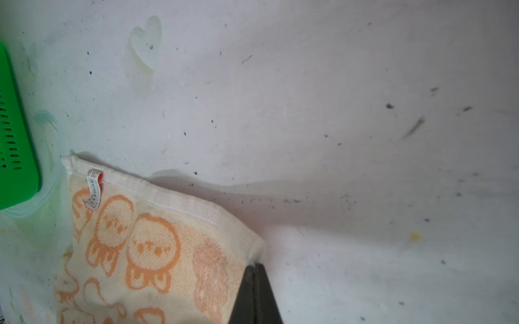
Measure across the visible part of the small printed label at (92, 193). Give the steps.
Physical size ≈ 4.3 cm
Endpoints: (91, 210), (95, 170)
Size in pixels = √((95 − 91)² + (210 − 170)²) = 40 px
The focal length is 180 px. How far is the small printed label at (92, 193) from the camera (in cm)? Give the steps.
Depth = focal length × physical size / size in pixels = 180 × 4.3 / 40 = 19.4 cm
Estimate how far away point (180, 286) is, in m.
0.147
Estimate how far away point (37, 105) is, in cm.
21.6
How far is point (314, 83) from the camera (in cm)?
9.9
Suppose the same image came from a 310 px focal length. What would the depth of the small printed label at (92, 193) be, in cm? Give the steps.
Depth = focal length × physical size / size in pixels = 310 × 4.3 / 40 = 33.3 cm
